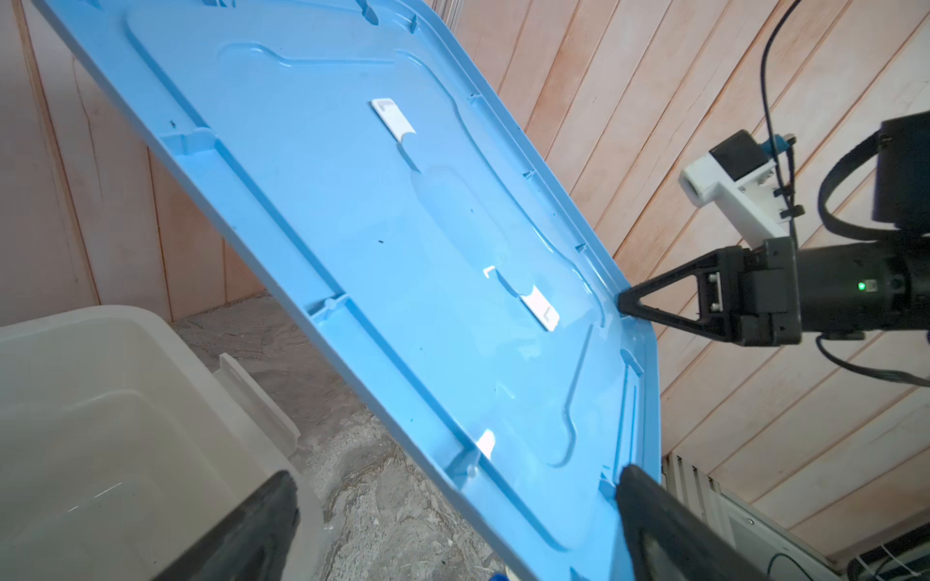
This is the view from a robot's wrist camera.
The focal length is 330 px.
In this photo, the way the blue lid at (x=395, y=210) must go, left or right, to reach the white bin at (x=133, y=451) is left.
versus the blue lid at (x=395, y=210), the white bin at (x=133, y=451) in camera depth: farther
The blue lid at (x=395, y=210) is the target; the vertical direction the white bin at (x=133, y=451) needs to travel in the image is up.
